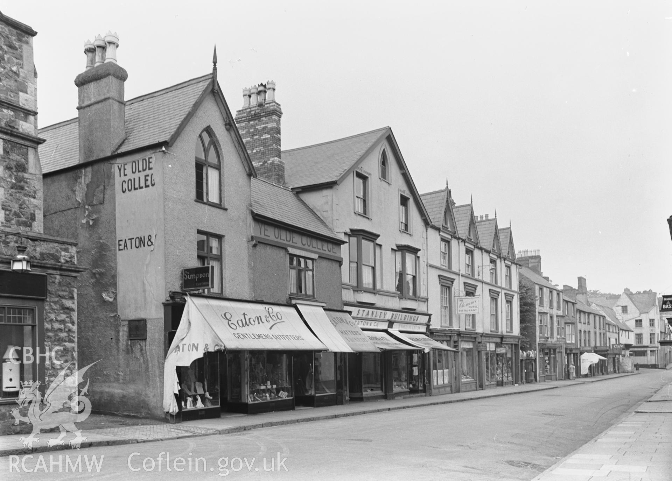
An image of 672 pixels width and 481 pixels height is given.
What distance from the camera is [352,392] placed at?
2836cm

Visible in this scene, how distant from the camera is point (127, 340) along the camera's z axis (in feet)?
64.2

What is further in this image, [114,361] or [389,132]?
[389,132]

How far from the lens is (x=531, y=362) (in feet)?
182

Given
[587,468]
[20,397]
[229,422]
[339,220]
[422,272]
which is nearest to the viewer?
[587,468]

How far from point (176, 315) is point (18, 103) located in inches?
266

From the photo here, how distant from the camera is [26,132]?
17188 millimetres

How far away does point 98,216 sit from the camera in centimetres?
2044

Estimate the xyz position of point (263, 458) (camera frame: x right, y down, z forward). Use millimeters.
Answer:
(-1226, 3664, 11672)

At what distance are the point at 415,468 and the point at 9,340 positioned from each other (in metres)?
9.55

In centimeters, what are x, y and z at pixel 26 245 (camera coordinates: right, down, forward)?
(-696, 12, 1561)

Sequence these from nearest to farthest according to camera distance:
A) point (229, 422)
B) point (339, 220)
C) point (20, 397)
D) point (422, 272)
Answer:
point (20, 397), point (229, 422), point (339, 220), point (422, 272)

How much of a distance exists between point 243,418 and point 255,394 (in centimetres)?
200

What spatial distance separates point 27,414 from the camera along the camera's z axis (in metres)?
15.3

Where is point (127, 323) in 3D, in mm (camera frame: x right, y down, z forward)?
(-5898, 2343, 19625)

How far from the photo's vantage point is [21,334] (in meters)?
15.6

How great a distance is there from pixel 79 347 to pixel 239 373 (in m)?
4.80

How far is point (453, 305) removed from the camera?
39281 millimetres

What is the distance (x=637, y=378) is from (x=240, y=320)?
6077 centimetres

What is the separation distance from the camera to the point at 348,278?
28641 mm

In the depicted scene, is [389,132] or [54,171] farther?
[389,132]

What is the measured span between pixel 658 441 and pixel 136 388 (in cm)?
1310

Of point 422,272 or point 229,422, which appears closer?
point 229,422
